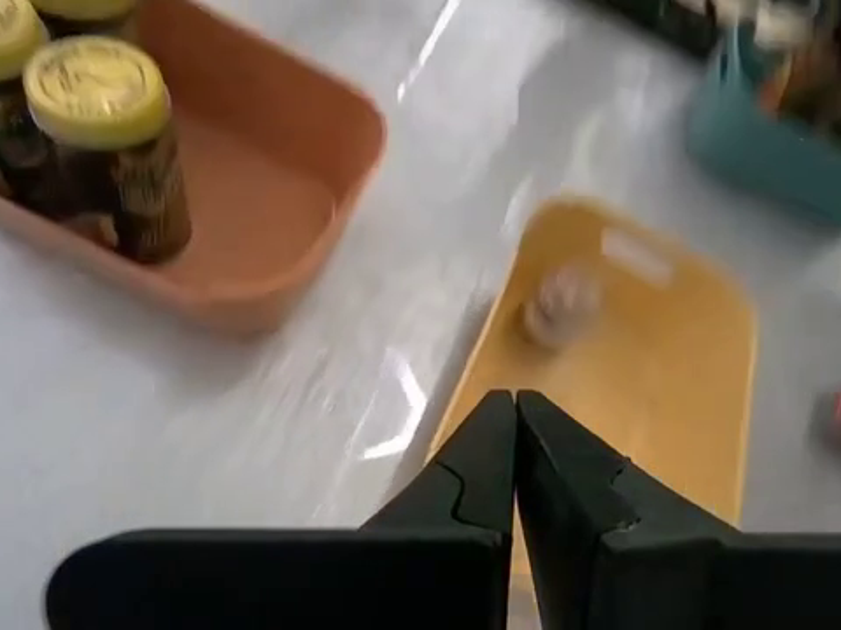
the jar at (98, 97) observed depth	21.9 centimeters.
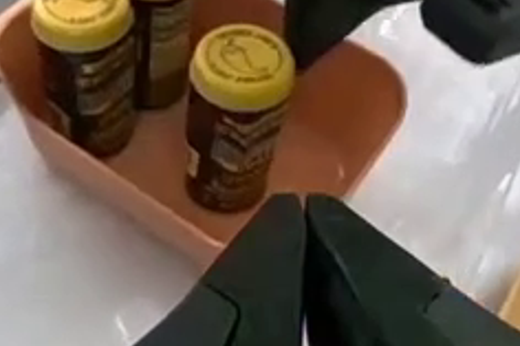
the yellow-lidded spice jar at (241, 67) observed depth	33.9 centimeters.
